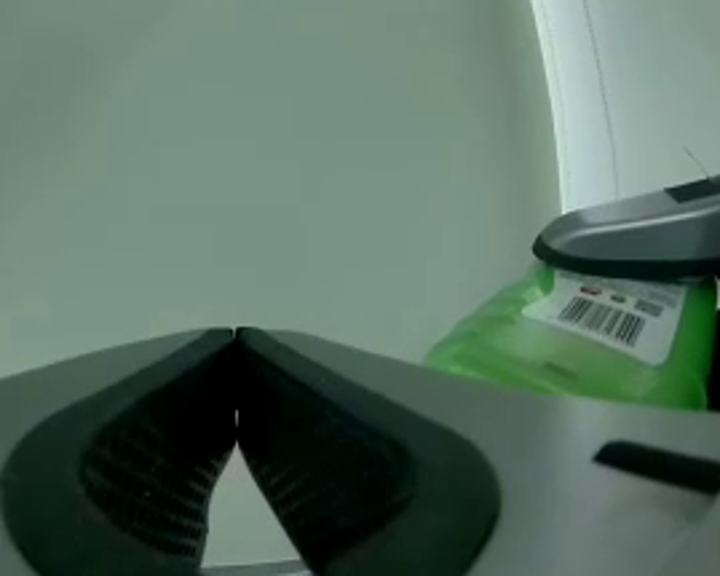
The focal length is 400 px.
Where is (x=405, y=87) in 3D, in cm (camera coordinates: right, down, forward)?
(4.8, -17.3, 33.7)

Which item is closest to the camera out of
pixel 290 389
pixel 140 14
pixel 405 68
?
pixel 290 389

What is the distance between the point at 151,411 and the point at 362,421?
1.55 inches

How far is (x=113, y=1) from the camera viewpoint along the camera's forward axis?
0.730 ft

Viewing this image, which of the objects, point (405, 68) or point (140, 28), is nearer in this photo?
point (140, 28)

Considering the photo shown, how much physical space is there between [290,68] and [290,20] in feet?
0.146

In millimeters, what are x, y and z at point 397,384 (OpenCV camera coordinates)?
(8, 20, 89)

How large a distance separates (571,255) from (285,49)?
262mm

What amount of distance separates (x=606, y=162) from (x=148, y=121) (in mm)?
458

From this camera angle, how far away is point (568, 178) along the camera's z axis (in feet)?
1.415

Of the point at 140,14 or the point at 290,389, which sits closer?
the point at 290,389

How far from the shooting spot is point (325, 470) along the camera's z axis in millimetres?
89

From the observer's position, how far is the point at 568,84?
0.408 meters

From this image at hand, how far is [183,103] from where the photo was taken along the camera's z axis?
10.54 inches

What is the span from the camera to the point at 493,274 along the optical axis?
0.412m

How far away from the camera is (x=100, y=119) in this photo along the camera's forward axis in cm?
24.6

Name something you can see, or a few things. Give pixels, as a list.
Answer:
- barcode (616,314)

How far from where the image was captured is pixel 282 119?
0.989 feet
